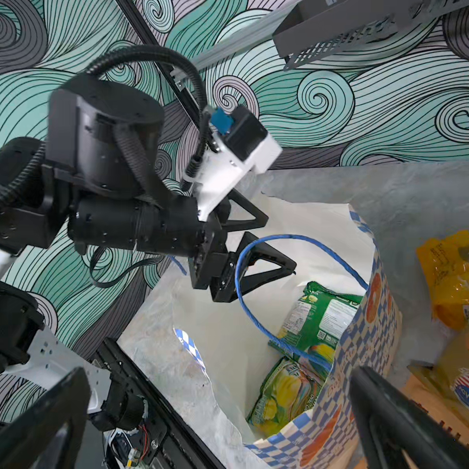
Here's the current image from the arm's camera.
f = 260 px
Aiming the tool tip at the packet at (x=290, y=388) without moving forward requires 120 mm to the right and 321 mm down.
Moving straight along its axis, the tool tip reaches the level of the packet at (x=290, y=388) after 214 mm.
